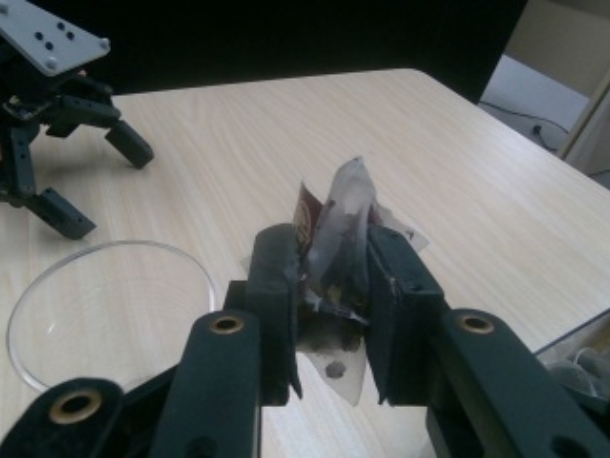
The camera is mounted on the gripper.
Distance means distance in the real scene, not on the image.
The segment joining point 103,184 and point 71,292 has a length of 11.5 centimeters.
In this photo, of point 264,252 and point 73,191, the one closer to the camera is point 264,252.
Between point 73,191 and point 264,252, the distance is 30.3 centimeters.
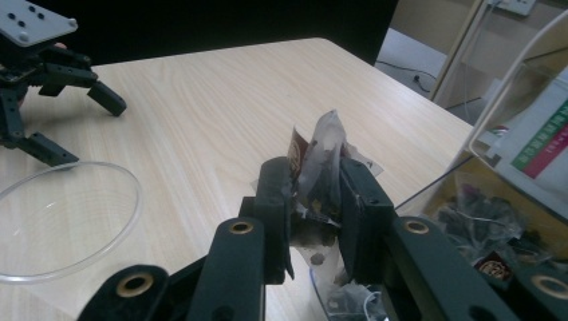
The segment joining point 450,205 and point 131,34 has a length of 81.3 centimeters.
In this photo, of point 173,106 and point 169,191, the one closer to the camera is point 169,191.
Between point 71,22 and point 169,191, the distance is 17.4 centimeters.
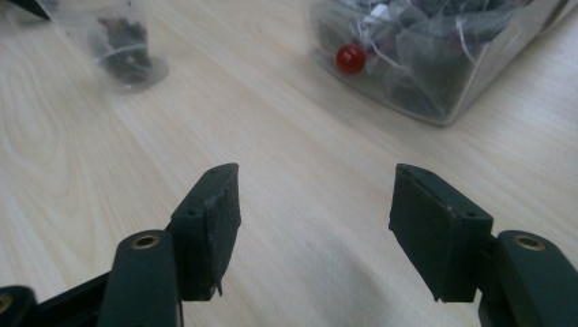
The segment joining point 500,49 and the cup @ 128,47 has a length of 21.9 centimeters.
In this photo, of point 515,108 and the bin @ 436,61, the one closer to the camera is the bin @ 436,61.
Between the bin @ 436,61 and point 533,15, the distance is 6.6 centimeters.
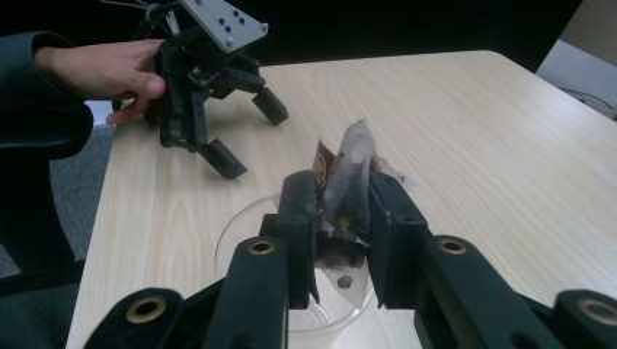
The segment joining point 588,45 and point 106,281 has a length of 175.2 centimeters.
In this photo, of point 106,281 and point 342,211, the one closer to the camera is point 342,211.
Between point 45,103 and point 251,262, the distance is 33.9 centimeters.
